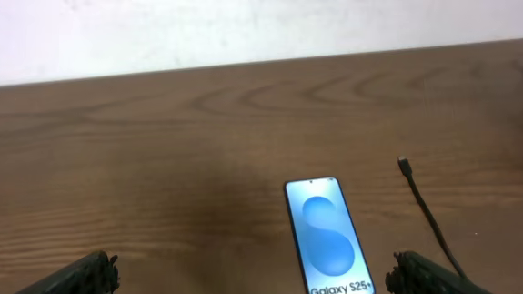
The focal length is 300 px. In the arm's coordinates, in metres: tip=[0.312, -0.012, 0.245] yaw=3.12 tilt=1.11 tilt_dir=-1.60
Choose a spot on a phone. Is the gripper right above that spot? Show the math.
Phone: pixel (334, 267)
Where the gripper would land: below the image
Gap right in the image ≈ 0.101 m
Gap up in the image ≈ 0.081 m
Image right, in the arm's axes = (cos(yaw), sin(yaw)) = (cos(3.12), sin(3.12)) = (-1.000, 0.022)
Image up, in the arm's axes = (-sin(yaw), cos(yaw)) = (-0.022, -1.000)
Move = gap right × image right + gap up × image up = 0.101 × (-1.000, 0.022) + 0.081 × (-0.022, -1.000) = (-0.103, -0.079) m
New position = tip + move = (0.312, -0.012) + (-0.103, -0.079) = (0.209, -0.091) m
Distance to move = √((-0.103)² + (-0.079)²) = 0.130 m
Lined up (within 0.02 m)? 0.130 ≥ 0.02, so no
